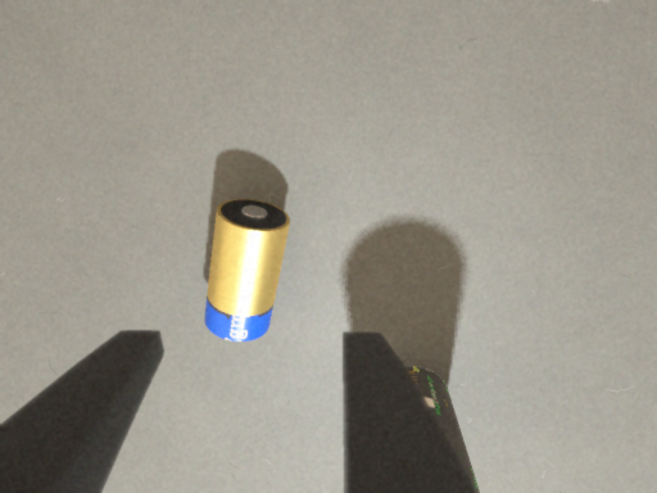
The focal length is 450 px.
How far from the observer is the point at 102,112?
19.7 centimetres

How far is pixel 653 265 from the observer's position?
232 millimetres

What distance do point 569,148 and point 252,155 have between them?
0.145 metres

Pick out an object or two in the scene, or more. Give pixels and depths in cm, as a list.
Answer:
- battery (245,268): 19.6 cm

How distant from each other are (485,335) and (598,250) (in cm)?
7.3

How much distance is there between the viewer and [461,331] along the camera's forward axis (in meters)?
0.252

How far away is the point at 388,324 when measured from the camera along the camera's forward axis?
9.84 inches

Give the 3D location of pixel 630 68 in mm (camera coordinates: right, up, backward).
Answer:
(127, 75, -188)

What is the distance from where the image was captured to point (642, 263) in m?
0.231

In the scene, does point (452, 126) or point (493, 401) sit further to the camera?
point (493, 401)

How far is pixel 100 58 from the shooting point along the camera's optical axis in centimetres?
18.7

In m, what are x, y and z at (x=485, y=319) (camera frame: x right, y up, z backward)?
(0.087, -0.040, -0.248)

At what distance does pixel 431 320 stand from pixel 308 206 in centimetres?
9.6

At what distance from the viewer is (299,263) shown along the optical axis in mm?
232

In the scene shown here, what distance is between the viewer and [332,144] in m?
0.203

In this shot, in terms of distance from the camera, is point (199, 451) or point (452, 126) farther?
point (199, 451)

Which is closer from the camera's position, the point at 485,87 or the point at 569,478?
the point at 485,87

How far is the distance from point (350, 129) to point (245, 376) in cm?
15.9
